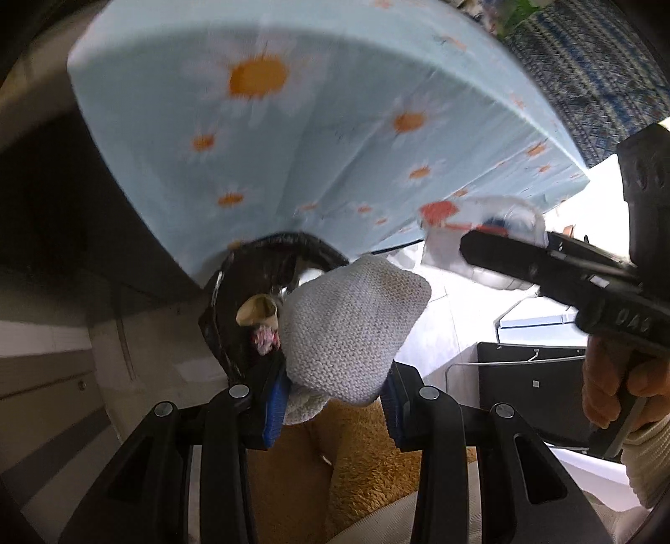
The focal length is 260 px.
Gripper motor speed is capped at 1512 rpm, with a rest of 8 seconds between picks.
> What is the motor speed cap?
1512 rpm
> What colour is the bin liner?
Black
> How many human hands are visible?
Just one
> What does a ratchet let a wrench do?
Turn a fastener without being repositioned
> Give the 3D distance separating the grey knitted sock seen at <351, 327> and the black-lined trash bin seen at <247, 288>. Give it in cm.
about 37.2 cm
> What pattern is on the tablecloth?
It has a daisy pattern with white petals and orange centres.
